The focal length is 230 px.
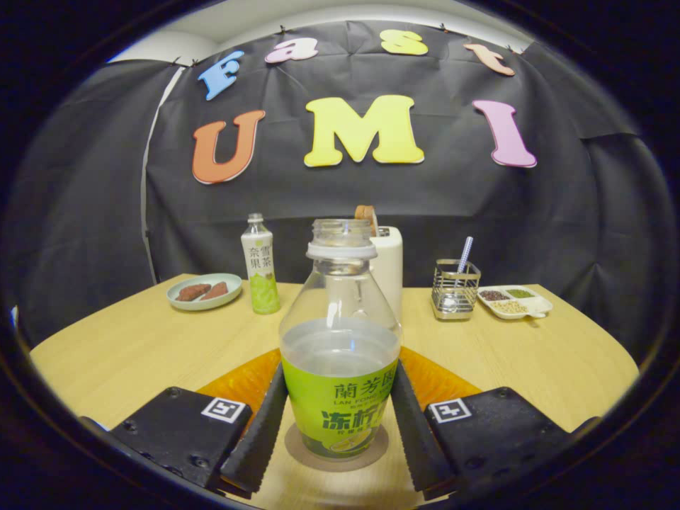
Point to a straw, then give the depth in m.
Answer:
(465, 255), 0.407 m

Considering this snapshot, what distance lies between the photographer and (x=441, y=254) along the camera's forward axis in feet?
1.85

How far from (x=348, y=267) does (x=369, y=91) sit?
0.72m

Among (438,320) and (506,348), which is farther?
(438,320)

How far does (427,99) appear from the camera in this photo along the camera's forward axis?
49.1cm

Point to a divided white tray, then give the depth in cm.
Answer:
(516,300), 36.5 cm

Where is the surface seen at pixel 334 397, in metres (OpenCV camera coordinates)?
(-0.003, 0.075, 0.085)

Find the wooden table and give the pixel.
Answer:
[124,347]

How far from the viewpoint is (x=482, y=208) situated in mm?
521

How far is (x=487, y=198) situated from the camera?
0.51 metres

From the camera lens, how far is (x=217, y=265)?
2.201ft

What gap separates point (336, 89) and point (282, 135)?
0.824 ft

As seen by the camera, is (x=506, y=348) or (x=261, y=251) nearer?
(x=506, y=348)

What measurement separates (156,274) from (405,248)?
38.57 inches

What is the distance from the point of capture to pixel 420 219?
0.56 metres

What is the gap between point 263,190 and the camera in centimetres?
61.1

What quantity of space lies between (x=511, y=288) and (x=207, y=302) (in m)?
0.69

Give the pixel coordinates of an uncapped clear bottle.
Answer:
(340,354)

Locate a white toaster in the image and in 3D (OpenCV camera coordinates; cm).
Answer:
(389, 269), at (6.8, 2.3, 31.1)

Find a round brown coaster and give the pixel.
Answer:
(373, 453)

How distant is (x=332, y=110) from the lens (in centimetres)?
54.6

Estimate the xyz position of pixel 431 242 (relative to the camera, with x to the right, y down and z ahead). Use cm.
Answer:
(23.8, -3.8, 56.4)
